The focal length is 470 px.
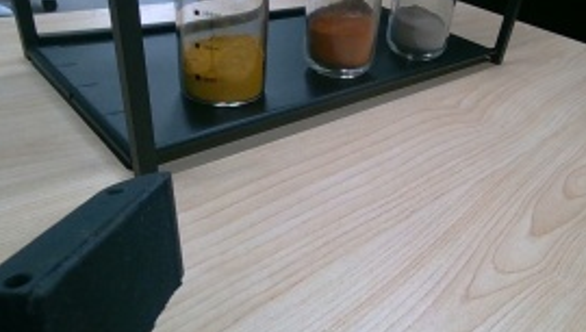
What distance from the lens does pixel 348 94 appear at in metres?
0.436

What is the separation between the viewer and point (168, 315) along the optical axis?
0.787 feet

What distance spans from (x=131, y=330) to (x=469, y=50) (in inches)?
23.34

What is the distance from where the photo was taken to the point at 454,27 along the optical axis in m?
0.712

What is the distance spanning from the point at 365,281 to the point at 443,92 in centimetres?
30.1

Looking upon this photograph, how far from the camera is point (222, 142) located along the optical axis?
374 mm

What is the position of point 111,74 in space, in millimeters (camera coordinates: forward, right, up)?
(436, -157, 80)

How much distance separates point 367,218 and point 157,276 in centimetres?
23.5

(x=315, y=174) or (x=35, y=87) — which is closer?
(x=315, y=174)

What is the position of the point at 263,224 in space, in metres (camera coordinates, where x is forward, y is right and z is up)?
(0.299, -0.017, -0.036)

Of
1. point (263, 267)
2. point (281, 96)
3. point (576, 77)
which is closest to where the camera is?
point (263, 267)

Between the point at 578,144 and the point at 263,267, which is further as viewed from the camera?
the point at 578,144

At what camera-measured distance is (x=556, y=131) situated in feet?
1.449

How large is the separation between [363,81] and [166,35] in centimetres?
22.6

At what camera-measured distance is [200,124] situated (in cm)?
38.1

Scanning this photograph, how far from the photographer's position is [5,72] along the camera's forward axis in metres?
0.448

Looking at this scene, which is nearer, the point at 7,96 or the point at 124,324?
the point at 124,324

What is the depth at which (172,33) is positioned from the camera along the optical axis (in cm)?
54.4

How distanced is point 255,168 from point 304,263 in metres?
0.101

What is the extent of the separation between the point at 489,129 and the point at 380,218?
7.54 inches

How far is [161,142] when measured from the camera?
1.169ft

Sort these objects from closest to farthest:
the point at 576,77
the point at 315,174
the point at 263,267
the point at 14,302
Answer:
the point at 14,302 → the point at 263,267 → the point at 315,174 → the point at 576,77

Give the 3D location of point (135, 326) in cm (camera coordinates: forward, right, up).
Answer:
(8.2, -2.5, -2.6)
